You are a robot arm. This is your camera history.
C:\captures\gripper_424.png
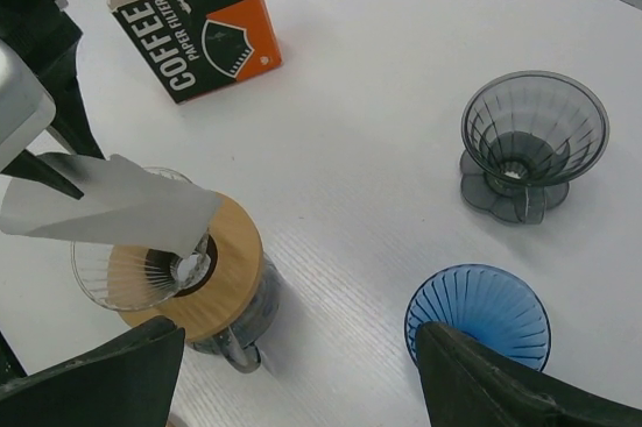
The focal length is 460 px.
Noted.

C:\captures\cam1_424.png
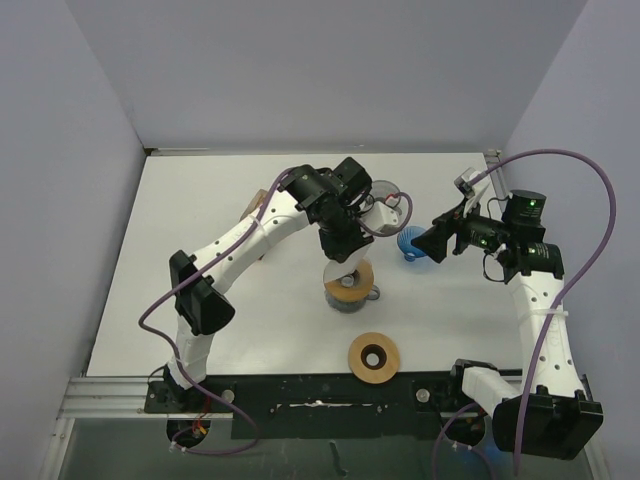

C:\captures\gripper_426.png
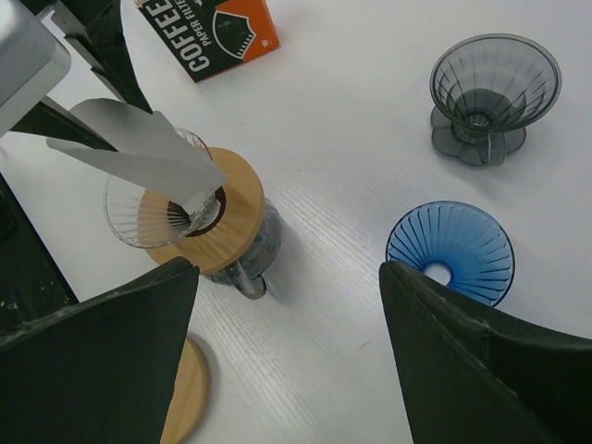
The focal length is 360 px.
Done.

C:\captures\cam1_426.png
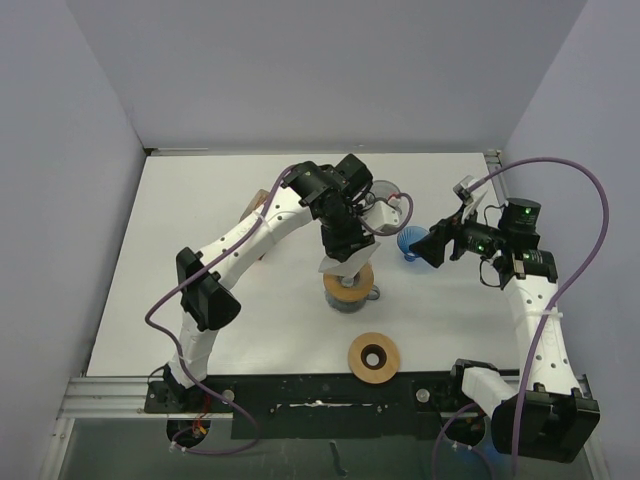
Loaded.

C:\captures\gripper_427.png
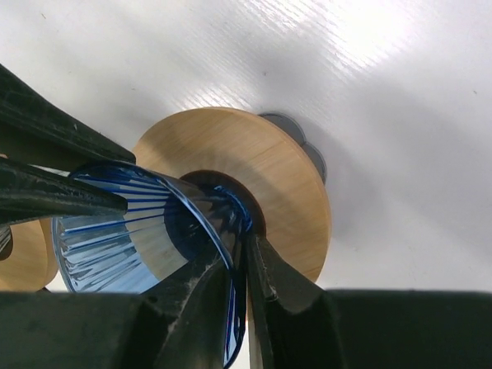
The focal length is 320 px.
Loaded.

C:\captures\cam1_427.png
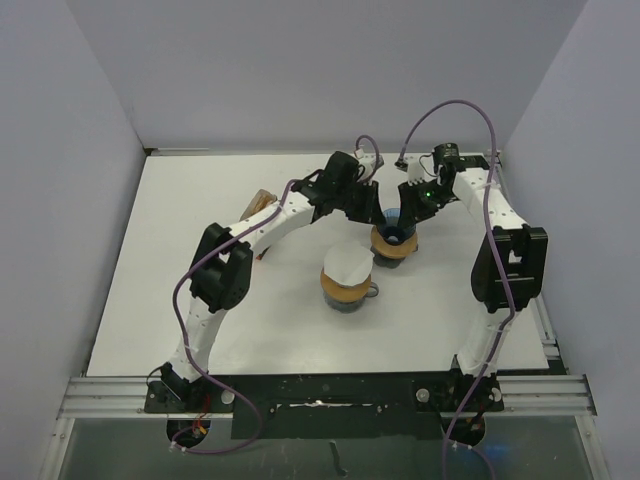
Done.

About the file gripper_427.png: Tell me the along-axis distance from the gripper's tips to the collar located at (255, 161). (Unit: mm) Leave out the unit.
28
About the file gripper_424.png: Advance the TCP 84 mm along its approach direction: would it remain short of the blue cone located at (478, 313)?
yep
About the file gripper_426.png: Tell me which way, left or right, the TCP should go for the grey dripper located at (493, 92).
right
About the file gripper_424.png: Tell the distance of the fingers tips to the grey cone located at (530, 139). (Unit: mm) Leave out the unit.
345
